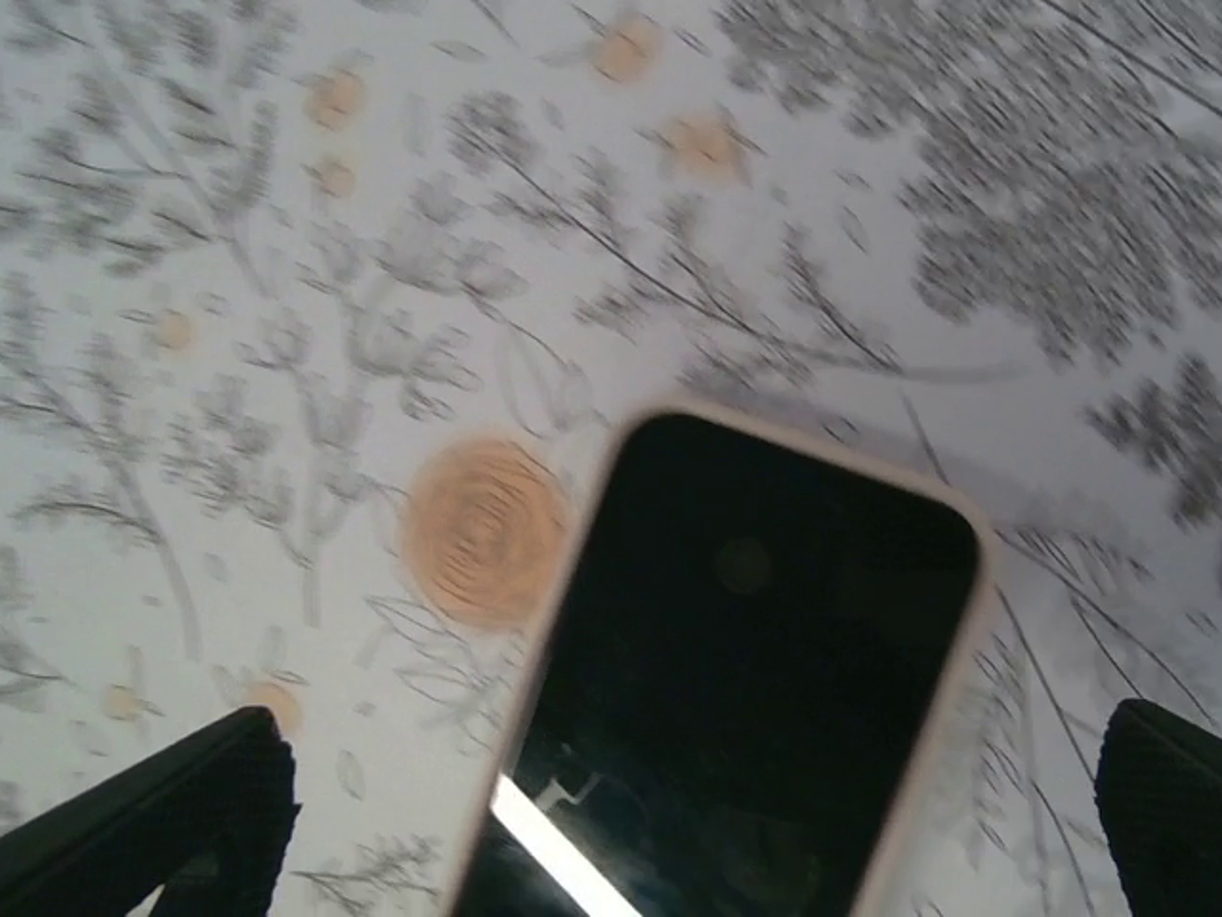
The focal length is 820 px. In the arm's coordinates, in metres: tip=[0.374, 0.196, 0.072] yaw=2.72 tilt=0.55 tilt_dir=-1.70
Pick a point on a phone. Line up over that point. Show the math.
Phone: at (774, 600)
Going straight down, the gripper lands at: (765, 671)
Gap right in the picture ≈ 0.003 m
Gap up in the picture ≈ 0.013 m
Picture right, in the arm's axes = (cos(yaw), sin(yaw)) = (cos(2.72), sin(2.72)) = (-0.912, 0.409)
Picture up, in the arm's axes = (-sin(yaw), cos(yaw)) = (-0.409, -0.912)
Move = gap right · picture right + gap up · picture up = 0.003 · (-0.912, 0.409) + 0.013 · (-0.409, -0.912) = (-0.008, -0.011) m
Goal = tip + move = (0.374, 0.196) + (-0.008, -0.011) = (0.366, 0.185) m
Length of the move = √((-0.008)² + (-0.011)²) = 0.014 m
Lined up before moving (within 0.02 m)? 0.014 < 0.02, so yes
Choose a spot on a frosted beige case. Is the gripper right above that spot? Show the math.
Frosted beige case: at (831, 453)
Going straight down, the gripper lands at: (765, 671)
Gap right in the picture ≈ 0.013 m
Gap up in the picture ≈ 0.041 m
Picture right, in the arm's axes = (cos(yaw), sin(yaw)) = (cos(2.72), sin(2.72)) = (-0.912, 0.409)
Picture up, in the arm's axes = (-sin(yaw), cos(yaw)) = (-0.409, -0.912)
Move = gap right · picture right + gap up · picture up = 0.013 · (-0.912, 0.409) + 0.041 · (-0.409, -0.912) = (-0.029, -0.032) m
Goal = tip + move = (0.374, 0.196) + (-0.029, -0.032) = (0.345, 0.164) m
Length of the move = √((-0.029)² + (-0.032)²) = 0.043 m
Lined up (within 0.02 m)? 0.043 ≥ 0.02, so no
